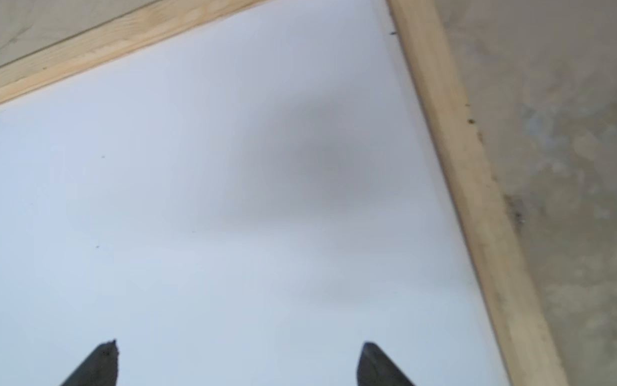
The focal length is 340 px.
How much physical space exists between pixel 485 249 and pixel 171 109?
0.584 feet

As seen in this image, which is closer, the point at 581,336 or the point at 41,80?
the point at 581,336

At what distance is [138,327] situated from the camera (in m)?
0.18

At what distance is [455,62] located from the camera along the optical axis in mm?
189

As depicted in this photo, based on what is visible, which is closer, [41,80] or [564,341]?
[564,341]

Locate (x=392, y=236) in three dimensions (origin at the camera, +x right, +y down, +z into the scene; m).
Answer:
(0.039, 0.020, 0.180)

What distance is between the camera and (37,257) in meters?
0.19

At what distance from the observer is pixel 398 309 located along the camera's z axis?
17.6cm

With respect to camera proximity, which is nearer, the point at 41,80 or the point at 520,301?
the point at 520,301

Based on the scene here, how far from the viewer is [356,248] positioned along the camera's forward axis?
0.18 metres

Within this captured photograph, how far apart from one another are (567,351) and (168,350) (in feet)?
0.60

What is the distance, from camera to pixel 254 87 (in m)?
0.19

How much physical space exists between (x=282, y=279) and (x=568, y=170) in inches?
5.47

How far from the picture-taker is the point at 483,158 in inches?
7.19

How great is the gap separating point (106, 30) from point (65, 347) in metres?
0.19

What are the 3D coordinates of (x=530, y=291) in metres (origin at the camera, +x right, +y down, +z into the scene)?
(0.094, 0.040, 0.176)

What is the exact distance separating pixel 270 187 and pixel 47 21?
20.3 cm

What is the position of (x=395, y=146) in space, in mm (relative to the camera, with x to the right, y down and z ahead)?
(42, -22, 185)

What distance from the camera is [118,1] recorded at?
8.06 inches

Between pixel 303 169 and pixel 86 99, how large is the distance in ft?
0.49

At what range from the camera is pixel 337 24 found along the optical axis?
0.634 ft
